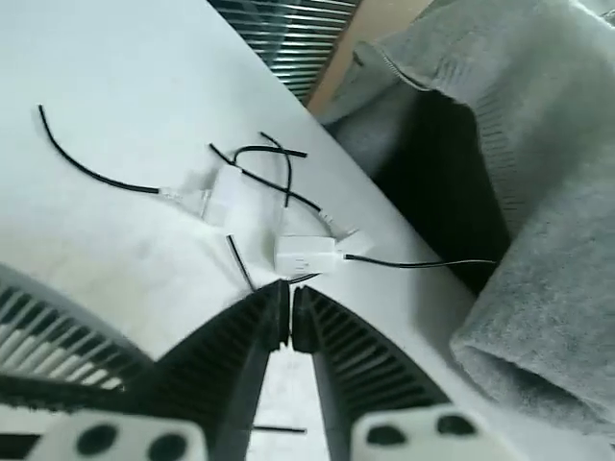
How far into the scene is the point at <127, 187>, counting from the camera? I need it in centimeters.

~32.7 centimeters

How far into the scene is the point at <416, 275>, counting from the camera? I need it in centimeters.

~40.6 centimeters

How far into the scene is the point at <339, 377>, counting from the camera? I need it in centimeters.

~9.1 centimeters

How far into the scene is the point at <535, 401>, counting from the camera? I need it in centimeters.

~33.0 centimeters

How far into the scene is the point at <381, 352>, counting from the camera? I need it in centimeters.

~9.7 centimeters

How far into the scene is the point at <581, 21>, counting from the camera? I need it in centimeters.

~29.2 centimeters

